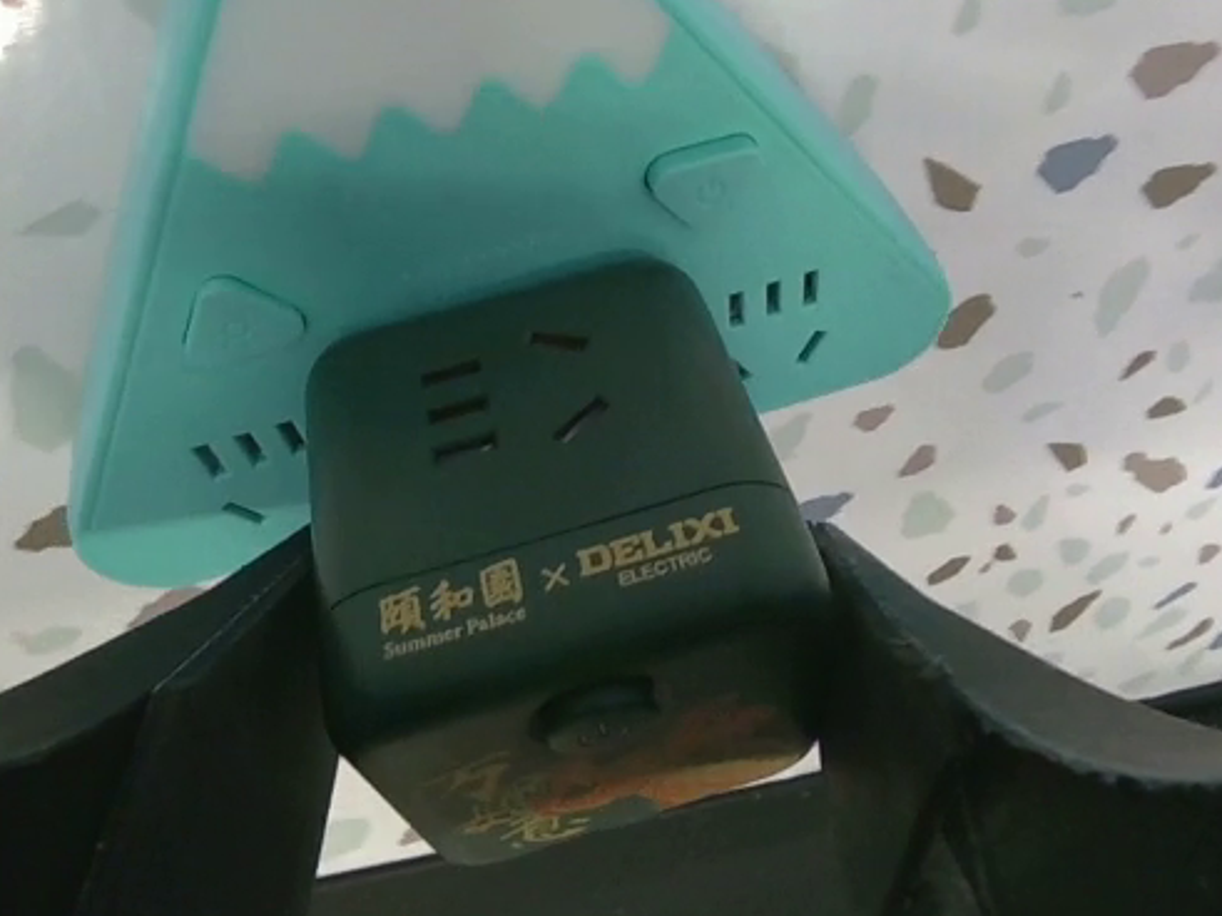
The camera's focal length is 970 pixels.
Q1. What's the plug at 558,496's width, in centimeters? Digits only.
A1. 5.6

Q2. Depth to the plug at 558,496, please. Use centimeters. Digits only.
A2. 11.5

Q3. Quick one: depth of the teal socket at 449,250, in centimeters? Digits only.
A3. 12.9

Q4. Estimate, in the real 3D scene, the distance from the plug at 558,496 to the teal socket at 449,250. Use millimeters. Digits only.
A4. 38

